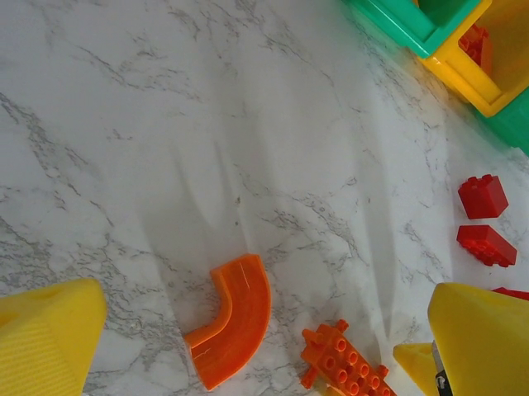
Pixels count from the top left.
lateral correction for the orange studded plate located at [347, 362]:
right
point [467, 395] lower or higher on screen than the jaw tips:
lower
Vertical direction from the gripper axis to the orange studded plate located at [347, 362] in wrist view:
down
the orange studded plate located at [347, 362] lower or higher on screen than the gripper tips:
lower
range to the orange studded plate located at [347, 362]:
24 centimeters
